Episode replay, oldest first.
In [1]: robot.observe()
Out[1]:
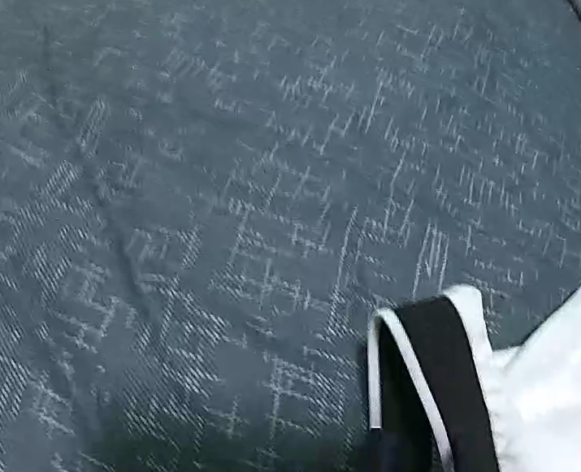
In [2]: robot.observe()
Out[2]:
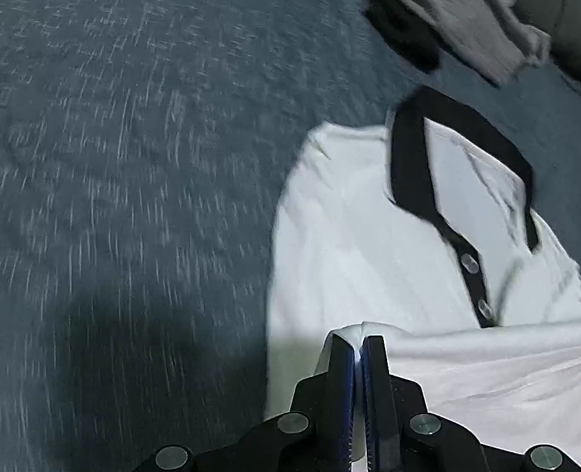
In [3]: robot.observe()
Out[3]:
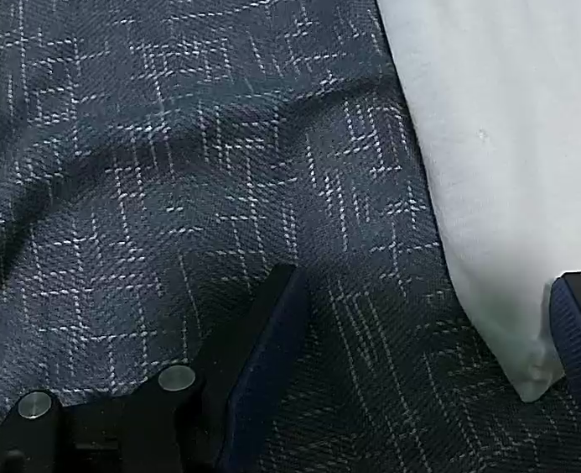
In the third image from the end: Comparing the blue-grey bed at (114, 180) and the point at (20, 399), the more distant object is the blue-grey bed at (114, 180).
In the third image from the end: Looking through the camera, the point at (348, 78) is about 22.3 cm away.
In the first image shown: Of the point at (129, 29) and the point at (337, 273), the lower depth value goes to the point at (337, 273).
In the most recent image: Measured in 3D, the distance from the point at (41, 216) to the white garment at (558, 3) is 15.6 cm.
